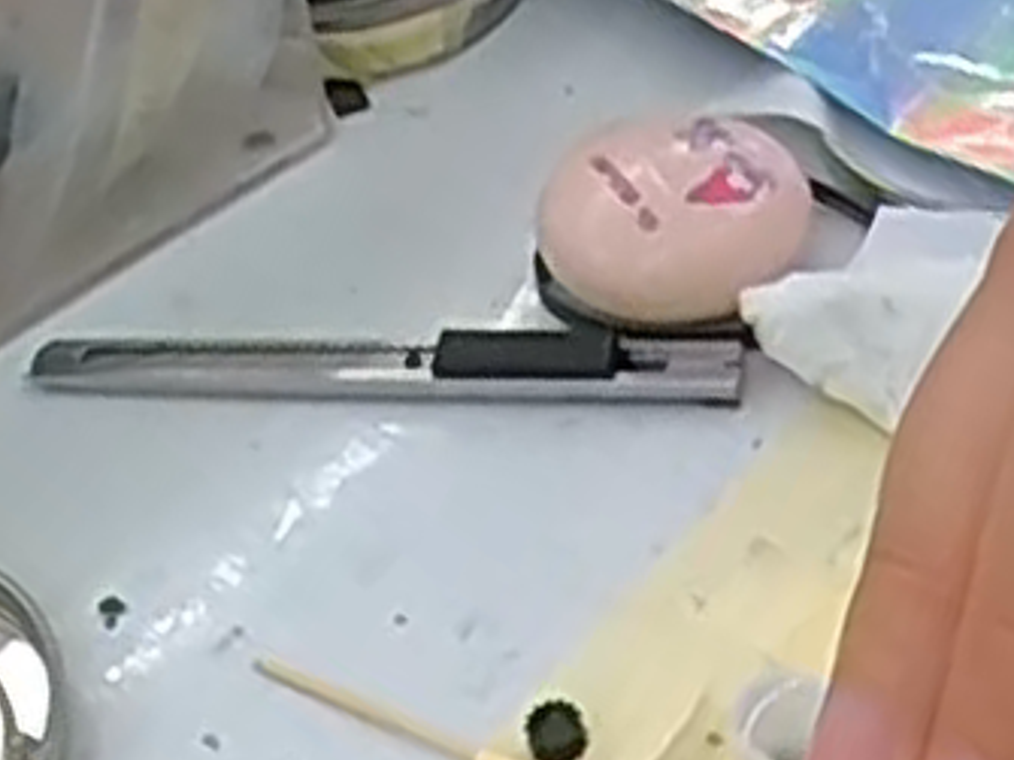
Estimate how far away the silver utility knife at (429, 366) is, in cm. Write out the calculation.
Edges: (29, 366), (746, 366)
Physical span parallel to the image plane ~ 12.7 cm
Span in the image = 746 - 29 = 717 px
Focal length ~ 1920 px
Distance = focal length * physical span / span in the image = 1920 * 12.7 / 717 = 34.0 cm
